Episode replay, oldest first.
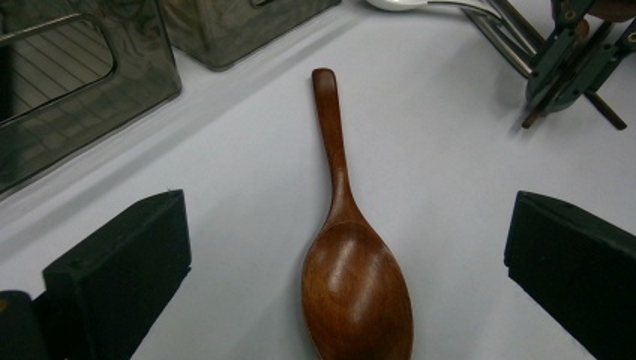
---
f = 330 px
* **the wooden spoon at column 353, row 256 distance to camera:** 13 cm
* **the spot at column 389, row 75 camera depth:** 23 cm
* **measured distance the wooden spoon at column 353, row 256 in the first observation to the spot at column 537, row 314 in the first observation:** 8 cm
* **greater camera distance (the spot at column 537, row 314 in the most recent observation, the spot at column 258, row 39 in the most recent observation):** The spot at column 258, row 39 in the most recent observation
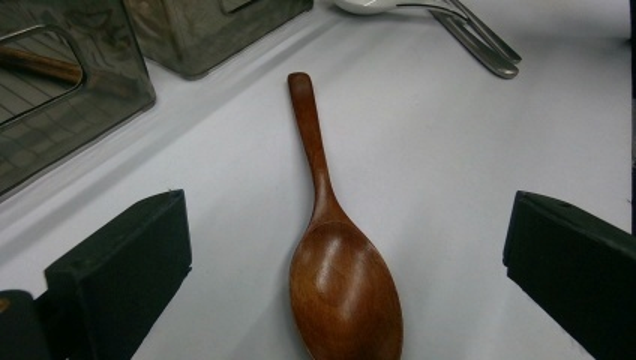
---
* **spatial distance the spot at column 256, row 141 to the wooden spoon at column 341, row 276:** 9 cm
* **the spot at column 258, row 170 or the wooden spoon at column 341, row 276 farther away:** The spot at column 258, row 170
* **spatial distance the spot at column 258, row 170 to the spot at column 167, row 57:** 11 cm
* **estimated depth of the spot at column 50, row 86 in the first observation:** 20 cm
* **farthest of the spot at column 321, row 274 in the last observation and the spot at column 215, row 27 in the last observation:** The spot at column 215, row 27 in the last observation
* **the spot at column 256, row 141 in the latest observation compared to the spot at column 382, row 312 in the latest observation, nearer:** The spot at column 382, row 312 in the latest observation
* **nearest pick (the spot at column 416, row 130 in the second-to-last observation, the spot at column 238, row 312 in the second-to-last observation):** The spot at column 238, row 312 in the second-to-last observation
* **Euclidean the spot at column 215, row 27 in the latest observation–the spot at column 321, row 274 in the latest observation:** 17 cm
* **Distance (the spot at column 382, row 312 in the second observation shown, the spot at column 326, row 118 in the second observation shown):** 12 cm
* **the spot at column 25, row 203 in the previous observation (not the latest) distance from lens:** 15 cm
